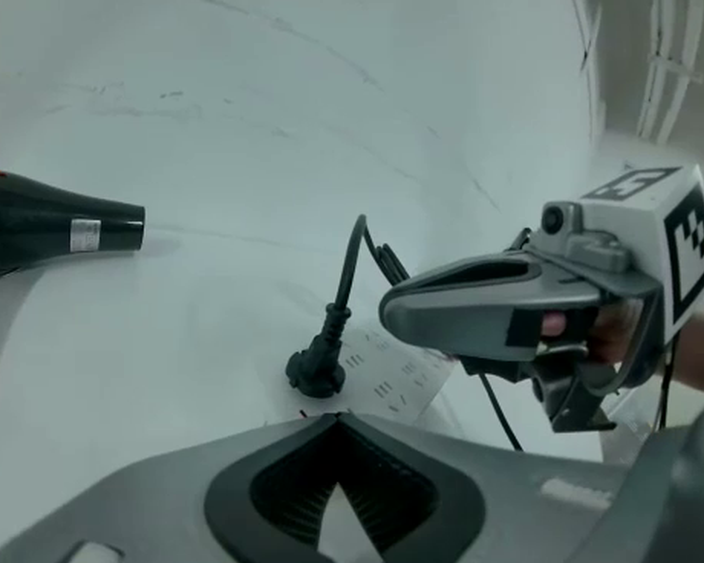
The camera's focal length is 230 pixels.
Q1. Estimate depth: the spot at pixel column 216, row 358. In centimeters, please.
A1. 14.1 cm

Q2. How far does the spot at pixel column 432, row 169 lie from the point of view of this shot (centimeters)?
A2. 49.5 cm

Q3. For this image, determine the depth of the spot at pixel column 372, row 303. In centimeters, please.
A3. 31.6 cm

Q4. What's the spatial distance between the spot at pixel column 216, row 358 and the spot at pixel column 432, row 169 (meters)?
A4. 0.548 m

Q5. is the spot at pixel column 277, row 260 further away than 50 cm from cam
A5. no

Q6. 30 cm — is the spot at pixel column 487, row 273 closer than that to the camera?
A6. yes

